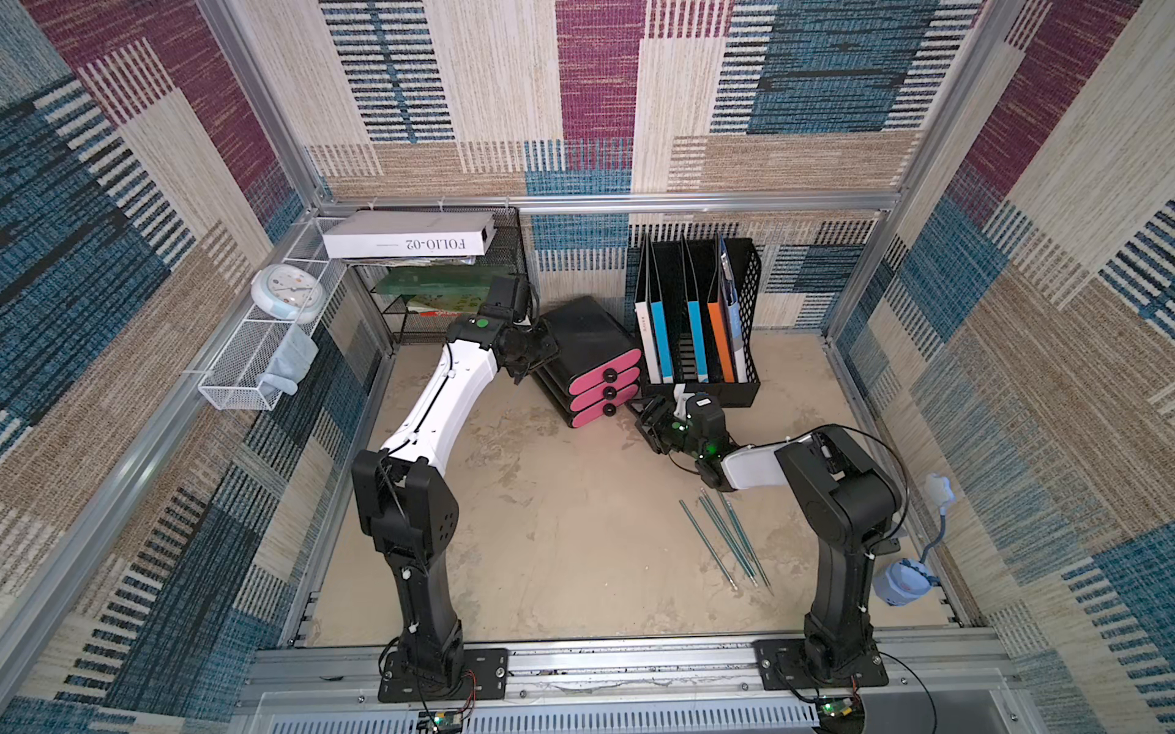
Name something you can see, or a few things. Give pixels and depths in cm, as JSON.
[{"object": "pink top drawer", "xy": [605, 373], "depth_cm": 94.7}, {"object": "black drawer cabinet", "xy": [589, 360], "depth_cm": 94.6}, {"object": "white binder", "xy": [645, 326], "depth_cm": 90.4}]
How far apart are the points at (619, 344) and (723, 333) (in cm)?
21.4
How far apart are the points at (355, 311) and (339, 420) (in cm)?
27.0
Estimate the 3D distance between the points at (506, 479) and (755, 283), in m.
0.69
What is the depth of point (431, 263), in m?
0.83
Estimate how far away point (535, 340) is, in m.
0.79
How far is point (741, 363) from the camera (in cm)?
97.7
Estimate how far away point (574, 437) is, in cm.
103.8
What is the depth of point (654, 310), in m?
0.87
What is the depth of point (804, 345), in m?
1.22
